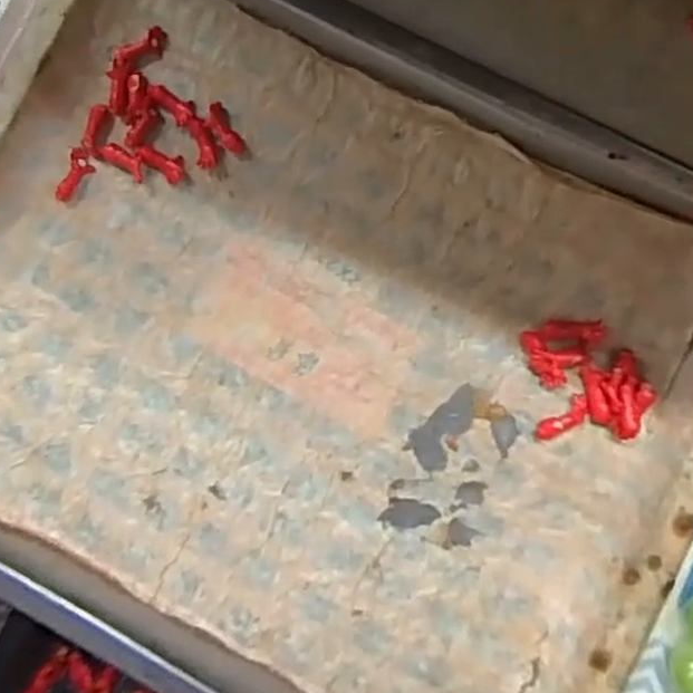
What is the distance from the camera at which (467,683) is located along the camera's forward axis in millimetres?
332

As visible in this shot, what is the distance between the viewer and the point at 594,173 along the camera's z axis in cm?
28.8

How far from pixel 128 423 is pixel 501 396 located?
5.95 inches

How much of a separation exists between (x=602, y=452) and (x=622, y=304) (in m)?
0.058

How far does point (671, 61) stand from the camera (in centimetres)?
27.9

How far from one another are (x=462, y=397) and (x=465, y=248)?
2.36 inches

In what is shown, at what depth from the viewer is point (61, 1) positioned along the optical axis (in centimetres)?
27.8

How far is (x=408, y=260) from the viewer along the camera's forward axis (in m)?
0.308

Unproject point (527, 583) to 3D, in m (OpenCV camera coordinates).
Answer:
(0.070, 0.085, 0.326)

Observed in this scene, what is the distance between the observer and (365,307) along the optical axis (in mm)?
312

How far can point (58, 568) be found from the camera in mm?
327

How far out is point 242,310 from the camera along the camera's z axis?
0.313 metres

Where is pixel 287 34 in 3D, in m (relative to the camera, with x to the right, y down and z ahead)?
(-0.025, -0.131, 0.289)

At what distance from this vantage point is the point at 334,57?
11.45 inches

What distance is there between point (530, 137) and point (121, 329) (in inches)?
7.27

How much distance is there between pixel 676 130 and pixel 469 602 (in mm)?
200

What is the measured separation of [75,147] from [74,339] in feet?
0.264

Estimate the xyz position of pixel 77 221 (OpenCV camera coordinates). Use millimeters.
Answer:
(-115, -55, 311)
